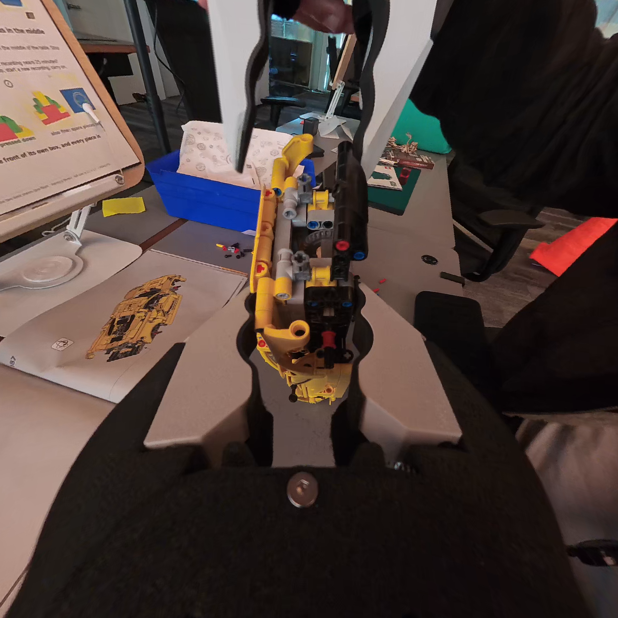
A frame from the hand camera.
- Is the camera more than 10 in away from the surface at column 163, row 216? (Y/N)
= Y.
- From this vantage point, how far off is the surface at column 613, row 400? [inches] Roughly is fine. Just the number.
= 8
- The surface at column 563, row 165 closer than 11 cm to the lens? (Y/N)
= N.
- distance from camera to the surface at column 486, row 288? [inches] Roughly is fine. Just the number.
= 66
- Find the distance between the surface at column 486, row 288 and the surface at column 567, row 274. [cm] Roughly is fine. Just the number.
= 167
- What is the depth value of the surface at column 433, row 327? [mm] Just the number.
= 394
